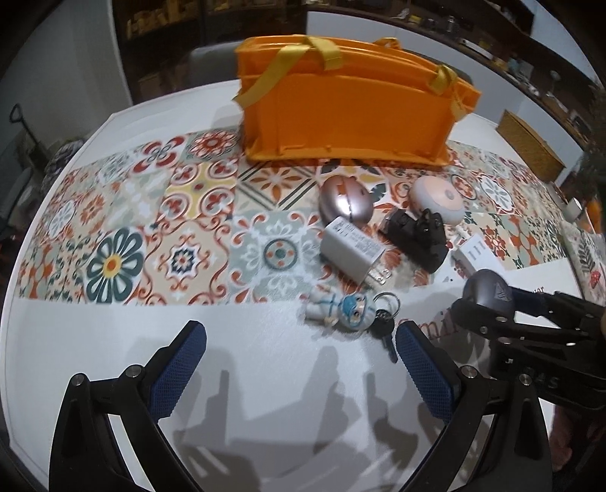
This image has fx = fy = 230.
Question: From the viewpoint of someone looking out from the camera, is the pink round lamp on their left or right?
Answer: right

Question: Would shoving the pink round lamp rightward bring it closer to the middle of the picture?
Answer: no

